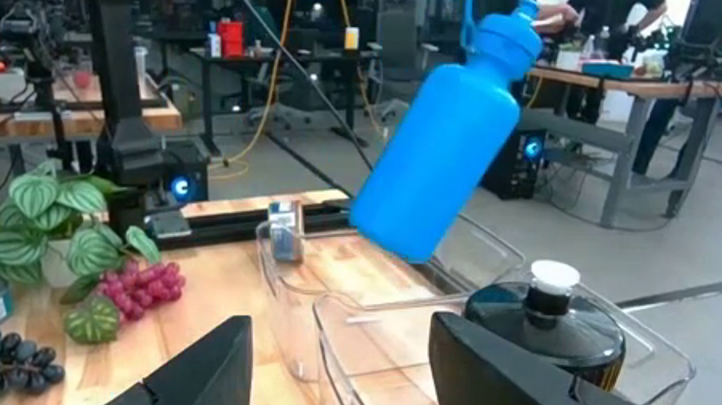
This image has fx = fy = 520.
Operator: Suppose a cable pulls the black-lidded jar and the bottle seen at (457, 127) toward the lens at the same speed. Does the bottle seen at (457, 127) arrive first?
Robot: no
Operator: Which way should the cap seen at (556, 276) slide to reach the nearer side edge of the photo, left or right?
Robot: right
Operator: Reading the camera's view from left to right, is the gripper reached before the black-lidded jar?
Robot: yes
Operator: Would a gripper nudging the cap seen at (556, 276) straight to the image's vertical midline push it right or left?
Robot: left
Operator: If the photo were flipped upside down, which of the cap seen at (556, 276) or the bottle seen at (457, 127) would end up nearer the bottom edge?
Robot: the bottle
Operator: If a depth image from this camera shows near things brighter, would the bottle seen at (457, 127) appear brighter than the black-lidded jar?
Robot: no
